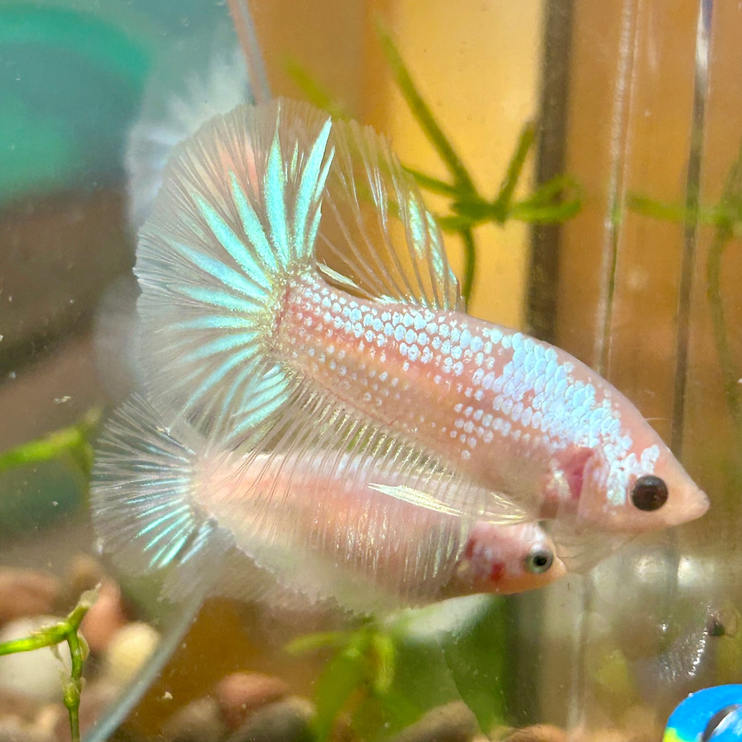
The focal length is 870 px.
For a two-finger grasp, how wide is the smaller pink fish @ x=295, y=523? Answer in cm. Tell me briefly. My estimate is 1.4 cm.
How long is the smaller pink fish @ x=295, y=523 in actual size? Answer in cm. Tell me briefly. Roughly 5.0 cm.
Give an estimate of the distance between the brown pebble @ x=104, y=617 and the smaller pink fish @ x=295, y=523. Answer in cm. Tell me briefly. Roughly 3.2 cm in a straight line.
